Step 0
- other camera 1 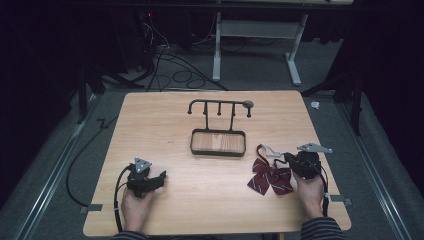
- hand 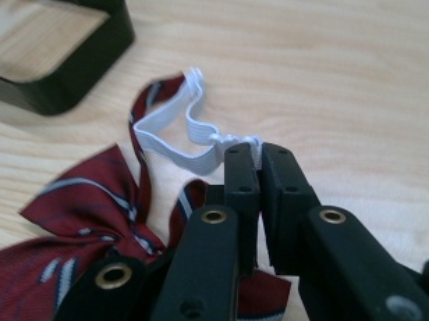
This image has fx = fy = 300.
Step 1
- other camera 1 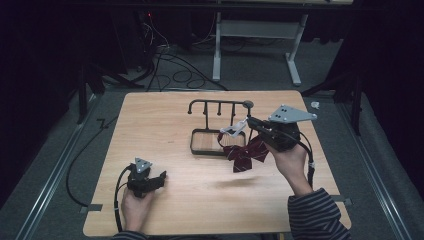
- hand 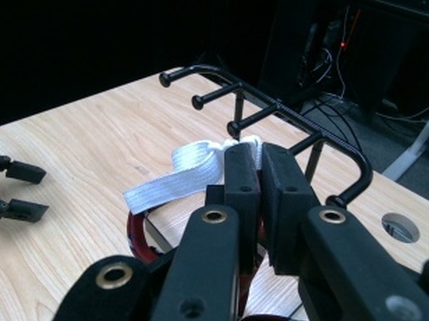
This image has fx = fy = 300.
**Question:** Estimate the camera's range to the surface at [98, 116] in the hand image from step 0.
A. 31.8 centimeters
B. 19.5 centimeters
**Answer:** B

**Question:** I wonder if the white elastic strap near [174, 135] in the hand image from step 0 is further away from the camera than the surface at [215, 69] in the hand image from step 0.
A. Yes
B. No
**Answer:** B

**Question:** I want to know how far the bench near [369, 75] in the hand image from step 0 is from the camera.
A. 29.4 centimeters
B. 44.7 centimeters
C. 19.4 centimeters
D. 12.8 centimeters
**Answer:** C

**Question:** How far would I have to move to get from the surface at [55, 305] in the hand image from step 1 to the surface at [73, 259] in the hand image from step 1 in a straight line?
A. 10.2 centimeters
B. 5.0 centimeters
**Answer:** B

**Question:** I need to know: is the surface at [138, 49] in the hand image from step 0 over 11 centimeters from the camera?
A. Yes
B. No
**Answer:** A

